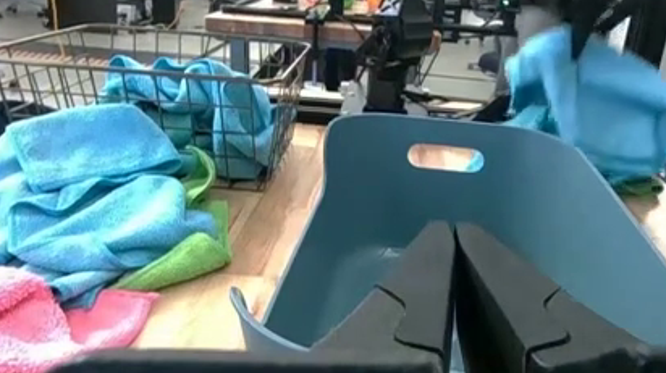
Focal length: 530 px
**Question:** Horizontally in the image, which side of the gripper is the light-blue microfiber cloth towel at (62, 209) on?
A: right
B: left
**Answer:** B

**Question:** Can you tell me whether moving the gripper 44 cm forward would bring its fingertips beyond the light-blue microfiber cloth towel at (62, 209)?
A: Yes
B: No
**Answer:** A

